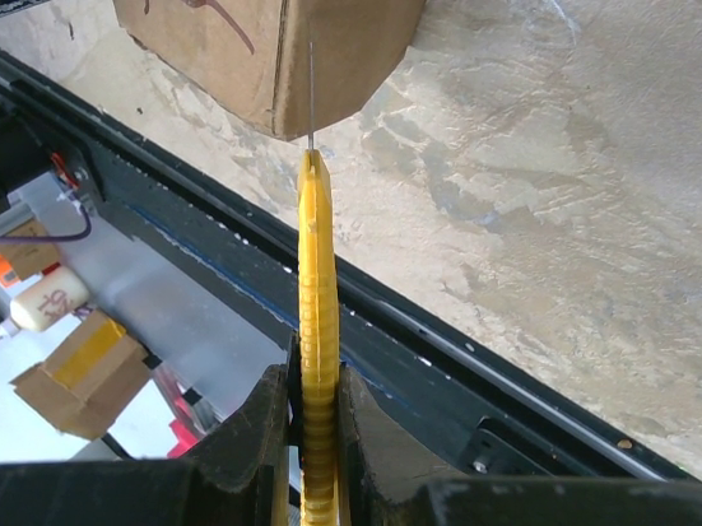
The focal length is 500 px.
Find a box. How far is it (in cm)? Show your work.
Position in the image: (96, 372)
Endpoints: (46, 420), (130, 336)
Apparent size = √((130 - 46)² + (420 - 336)²) = 119 px
Actual size ≈ 18.6 cm
Depth = focal length · actual size / apparent size = 500 · 18.6 / 119 = 78.2 cm
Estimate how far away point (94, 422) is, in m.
0.892
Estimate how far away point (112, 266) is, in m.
0.675
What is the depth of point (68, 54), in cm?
37.0
